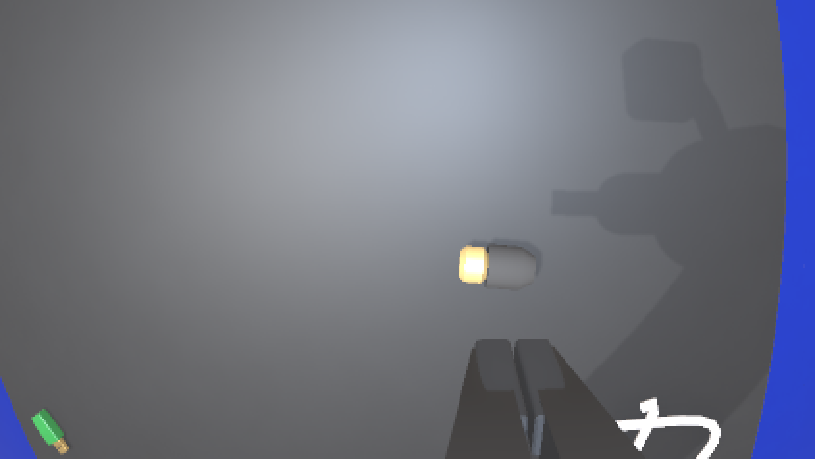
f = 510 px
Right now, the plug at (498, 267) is 0.138 metres from the gripper tips.
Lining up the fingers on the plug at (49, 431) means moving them 0.335 metres to the left and 0.173 metres down.
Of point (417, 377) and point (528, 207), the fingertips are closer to point (528, 207).
